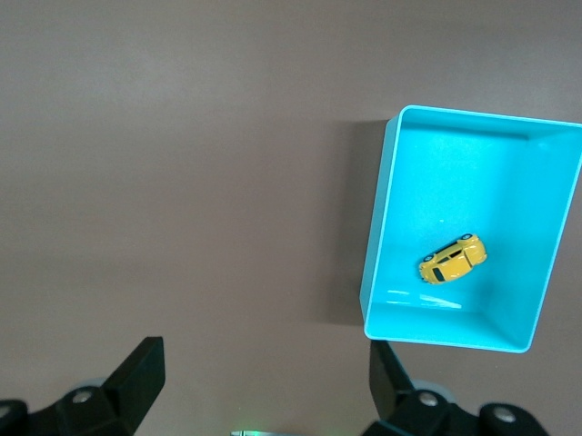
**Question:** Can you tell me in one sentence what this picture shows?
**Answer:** A small yellow toy car lies in a bright blue plastic bin on a plain greyish surface, with black gripper fingers at the bottom of the view.

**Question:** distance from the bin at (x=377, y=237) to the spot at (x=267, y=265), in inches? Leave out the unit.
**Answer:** 7.8

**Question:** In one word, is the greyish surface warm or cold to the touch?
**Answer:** Unknown

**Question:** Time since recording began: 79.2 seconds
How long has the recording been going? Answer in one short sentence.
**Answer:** It has been going for 79.2 seconds.

